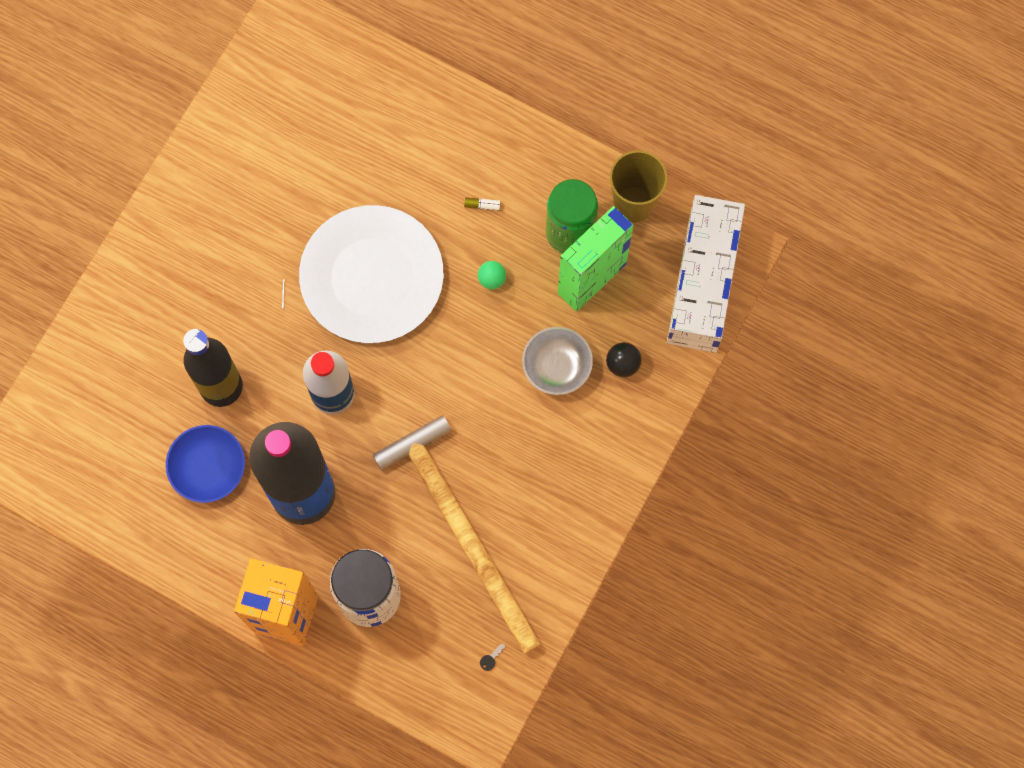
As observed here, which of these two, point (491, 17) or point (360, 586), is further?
point (491, 17)

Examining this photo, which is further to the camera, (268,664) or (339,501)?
(268,664)

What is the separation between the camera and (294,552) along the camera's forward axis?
268.7 centimetres

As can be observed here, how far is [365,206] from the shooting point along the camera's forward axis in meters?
2.790

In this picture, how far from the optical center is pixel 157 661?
332.6 cm

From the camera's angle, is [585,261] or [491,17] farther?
[491,17]

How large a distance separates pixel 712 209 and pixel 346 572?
710 mm

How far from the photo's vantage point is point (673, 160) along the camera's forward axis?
3552 mm

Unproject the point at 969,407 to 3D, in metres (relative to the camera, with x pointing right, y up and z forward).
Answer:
(0.791, -0.041, 3.438)

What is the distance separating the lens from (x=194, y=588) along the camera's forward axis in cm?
267.5

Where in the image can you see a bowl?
(205, 463)

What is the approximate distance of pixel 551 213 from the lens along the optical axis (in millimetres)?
2683

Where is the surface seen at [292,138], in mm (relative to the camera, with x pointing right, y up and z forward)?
(-313, 350, 2837)

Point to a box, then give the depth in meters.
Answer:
(706, 274), 2.708 meters

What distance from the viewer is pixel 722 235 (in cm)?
272.2

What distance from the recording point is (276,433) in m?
2.410

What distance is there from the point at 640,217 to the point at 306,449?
2.045 feet

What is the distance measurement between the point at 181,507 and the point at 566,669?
87.9 centimetres

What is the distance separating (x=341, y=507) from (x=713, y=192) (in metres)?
1.141
